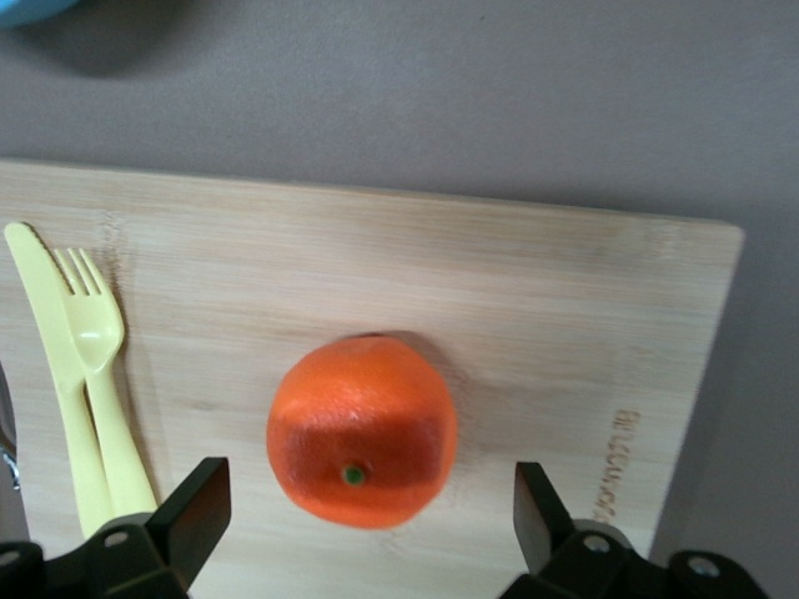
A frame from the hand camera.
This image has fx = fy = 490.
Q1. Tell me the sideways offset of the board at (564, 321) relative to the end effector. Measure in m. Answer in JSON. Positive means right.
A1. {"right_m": 0.079}

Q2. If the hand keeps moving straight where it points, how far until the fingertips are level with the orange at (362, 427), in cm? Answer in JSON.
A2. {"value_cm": 0.5}

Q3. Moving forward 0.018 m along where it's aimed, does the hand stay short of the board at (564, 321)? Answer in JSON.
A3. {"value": true}

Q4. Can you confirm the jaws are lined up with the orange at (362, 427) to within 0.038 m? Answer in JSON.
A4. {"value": true}

